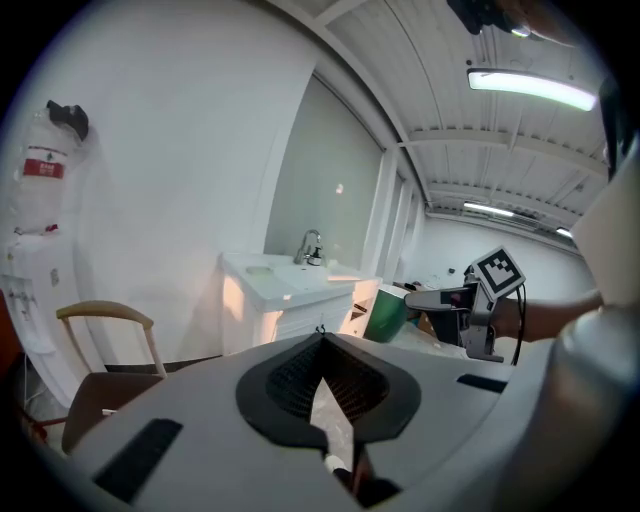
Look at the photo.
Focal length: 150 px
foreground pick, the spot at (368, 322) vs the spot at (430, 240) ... the spot at (368, 322)
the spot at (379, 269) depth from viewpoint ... 108.8 in
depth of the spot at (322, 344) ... 4.0 in
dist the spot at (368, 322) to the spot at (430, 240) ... 181.0 in
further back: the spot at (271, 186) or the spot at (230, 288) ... the spot at (271, 186)
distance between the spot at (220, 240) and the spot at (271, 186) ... 17.3 in
